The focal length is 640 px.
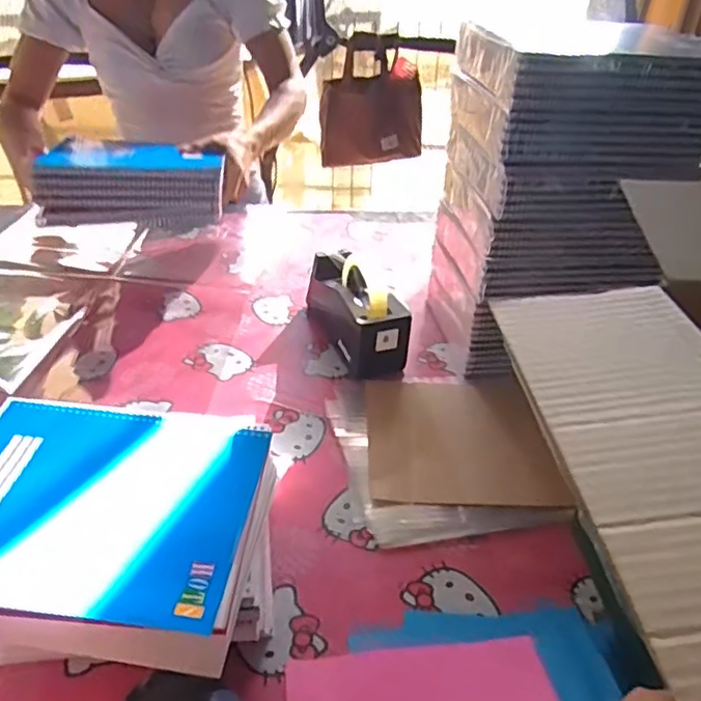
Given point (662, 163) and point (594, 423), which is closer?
point (594, 423)

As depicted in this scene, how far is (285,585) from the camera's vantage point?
59.7cm

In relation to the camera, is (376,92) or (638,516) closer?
(638,516)

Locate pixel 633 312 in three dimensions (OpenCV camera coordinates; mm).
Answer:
(208, -28, 470)

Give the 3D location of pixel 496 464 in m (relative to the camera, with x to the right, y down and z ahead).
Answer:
(0.162, 0.126, 0.709)

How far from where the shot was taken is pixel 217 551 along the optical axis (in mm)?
488

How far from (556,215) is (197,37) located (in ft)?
2.45

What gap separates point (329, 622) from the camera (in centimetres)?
57.0

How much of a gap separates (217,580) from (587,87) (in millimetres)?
595

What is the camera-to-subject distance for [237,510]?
0.52 m

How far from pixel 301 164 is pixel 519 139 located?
1691 mm

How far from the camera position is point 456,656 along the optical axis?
0.55 meters

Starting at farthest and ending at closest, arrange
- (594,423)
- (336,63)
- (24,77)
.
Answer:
(336,63) > (24,77) > (594,423)

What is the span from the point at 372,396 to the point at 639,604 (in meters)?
0.55

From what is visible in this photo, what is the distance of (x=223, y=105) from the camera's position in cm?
125.2

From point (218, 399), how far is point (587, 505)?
22.12 inches

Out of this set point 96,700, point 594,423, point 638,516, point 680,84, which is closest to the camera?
point 638,516

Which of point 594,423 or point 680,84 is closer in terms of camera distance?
point 594,423

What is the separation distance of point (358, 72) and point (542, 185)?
1128 millimetres

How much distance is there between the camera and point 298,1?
208.0 cm

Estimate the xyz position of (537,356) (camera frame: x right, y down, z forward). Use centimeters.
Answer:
(12.8, 0.4, 43.6)

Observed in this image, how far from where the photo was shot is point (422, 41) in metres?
1.65

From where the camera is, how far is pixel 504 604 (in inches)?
23.32
